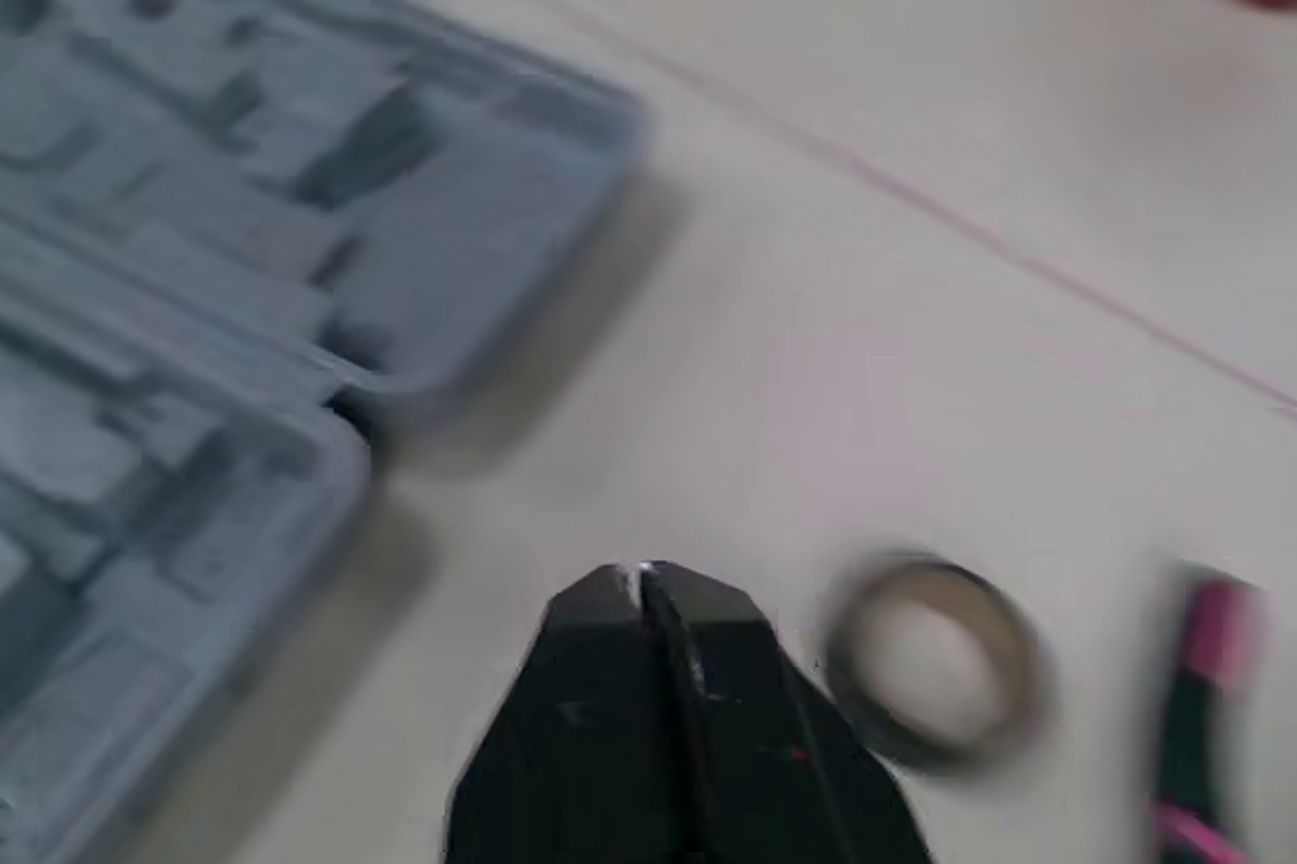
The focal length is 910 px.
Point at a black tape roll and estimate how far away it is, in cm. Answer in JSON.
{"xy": [929, 582], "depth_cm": 19.1}
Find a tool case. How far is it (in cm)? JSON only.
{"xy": [163, 228], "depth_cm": 21.8}
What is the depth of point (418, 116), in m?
0.251
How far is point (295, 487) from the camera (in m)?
0.180
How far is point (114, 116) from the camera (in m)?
0.245
